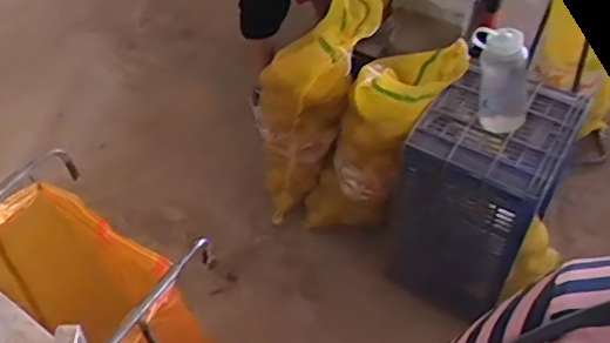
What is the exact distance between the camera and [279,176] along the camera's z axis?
161.0cm

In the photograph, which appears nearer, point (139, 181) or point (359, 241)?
point (359, 241)

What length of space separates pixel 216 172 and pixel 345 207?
1.147ft

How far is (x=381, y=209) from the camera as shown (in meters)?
1.535

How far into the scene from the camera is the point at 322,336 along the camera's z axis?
60.97 inches

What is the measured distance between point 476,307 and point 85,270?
0.851 meters

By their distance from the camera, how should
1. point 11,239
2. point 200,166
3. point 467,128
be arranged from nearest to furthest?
point 11,239 → point 467,128 → point 200,166

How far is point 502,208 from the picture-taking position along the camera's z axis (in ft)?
4.167

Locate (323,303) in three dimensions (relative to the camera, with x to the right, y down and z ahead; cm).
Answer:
(4.4, 31.7, 157.2)

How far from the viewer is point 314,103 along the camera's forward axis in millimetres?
1415

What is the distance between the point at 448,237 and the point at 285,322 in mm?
433

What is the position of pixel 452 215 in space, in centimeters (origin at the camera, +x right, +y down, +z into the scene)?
(30.4, 9.1, 135.2)

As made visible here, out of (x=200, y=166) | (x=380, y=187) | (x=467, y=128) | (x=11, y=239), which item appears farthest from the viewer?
(x=200, y=166)

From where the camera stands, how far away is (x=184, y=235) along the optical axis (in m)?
1.755

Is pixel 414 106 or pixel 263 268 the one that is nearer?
pixel 414 106

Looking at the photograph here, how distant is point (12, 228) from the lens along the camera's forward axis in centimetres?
119.5

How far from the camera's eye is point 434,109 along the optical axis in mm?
1326

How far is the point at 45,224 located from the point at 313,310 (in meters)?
0.666

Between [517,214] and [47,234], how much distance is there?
34.99 inches

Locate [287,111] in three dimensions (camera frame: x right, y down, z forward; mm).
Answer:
(-38, -133, 1443)

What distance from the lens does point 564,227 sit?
69.32 inches

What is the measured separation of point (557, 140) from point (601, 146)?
826mm

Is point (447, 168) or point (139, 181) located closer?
point (447, 168)
